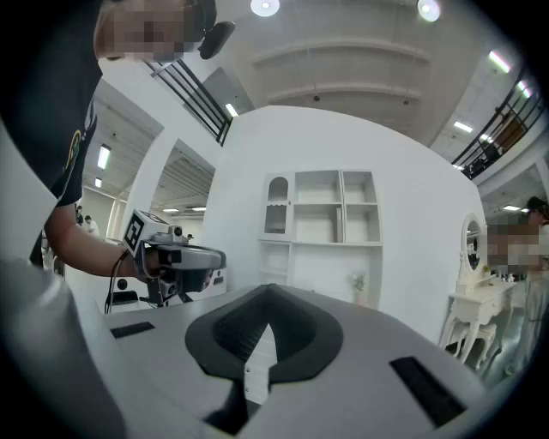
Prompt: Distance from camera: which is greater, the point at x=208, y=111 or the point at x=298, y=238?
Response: The point at x=208, y=111.

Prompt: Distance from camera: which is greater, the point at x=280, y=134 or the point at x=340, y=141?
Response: The point at x=280, y=134.

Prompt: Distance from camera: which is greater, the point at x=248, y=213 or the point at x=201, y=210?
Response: The point at x=201, y=210.

